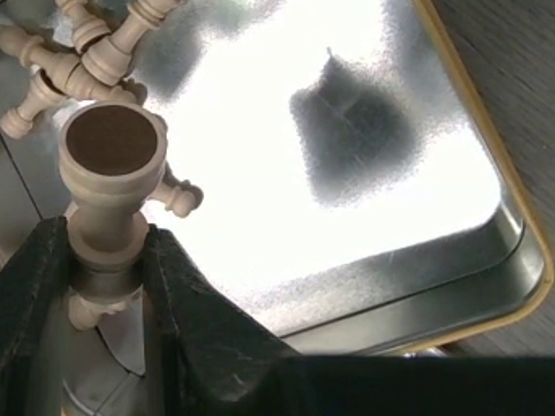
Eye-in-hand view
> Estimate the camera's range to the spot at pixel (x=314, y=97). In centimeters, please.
27.5 cm
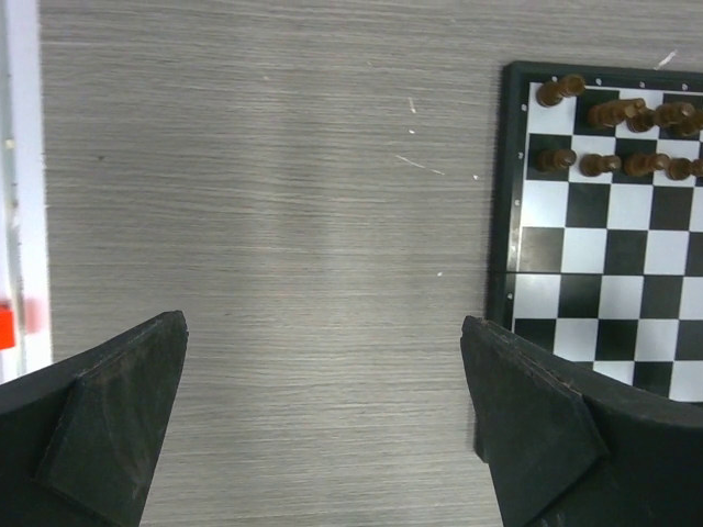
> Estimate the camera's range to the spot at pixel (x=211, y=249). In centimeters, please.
32.1 cm
